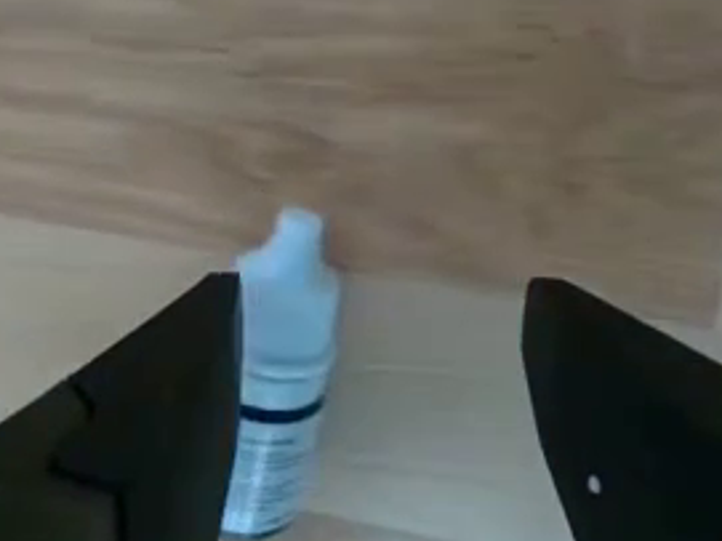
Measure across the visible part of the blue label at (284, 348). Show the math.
Actual span ≈ 4.8 cm
Edge pixels: (275, 533), (291, 208)
Span in the image = √((291 − 275)² + (533 − 208)²) = 325 px
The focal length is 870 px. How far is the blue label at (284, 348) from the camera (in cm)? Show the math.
Depth = focal length × actual span ÷ span in the image = 870 × 4.8 ÷ 325 = 12.8 cm
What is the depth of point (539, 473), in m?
0.13
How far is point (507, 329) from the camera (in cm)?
12.4
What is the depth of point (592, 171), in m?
0.11
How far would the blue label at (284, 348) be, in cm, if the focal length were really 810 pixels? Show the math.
Depth = focal length × actual span ÷ span in the image = 810 × 4.8 ÷ 325 = 12.0 cm
